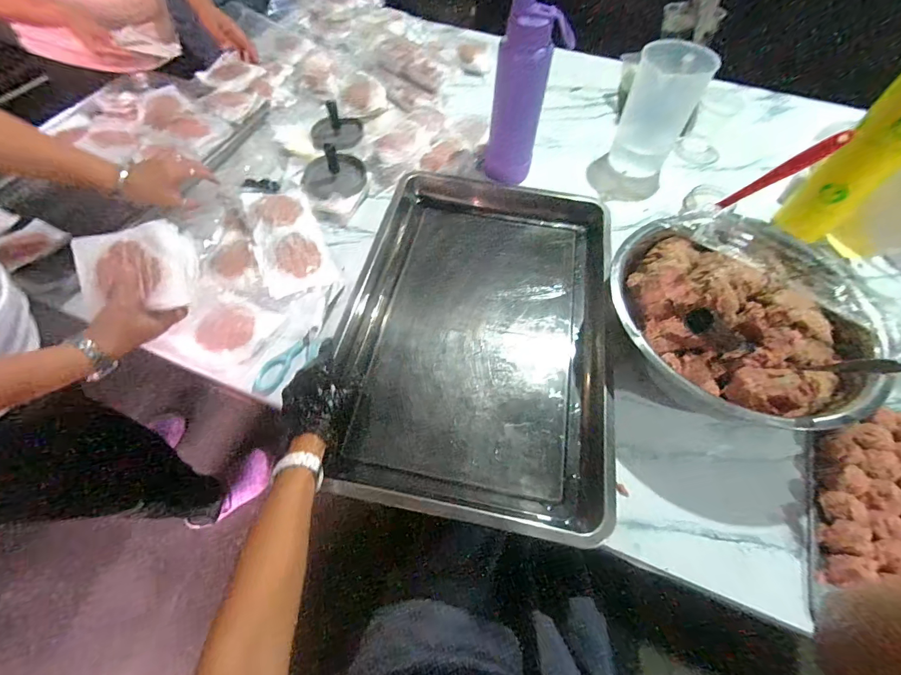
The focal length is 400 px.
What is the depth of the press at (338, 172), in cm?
75.4
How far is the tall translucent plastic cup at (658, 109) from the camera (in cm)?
79.2
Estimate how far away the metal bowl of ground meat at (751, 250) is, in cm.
58.0
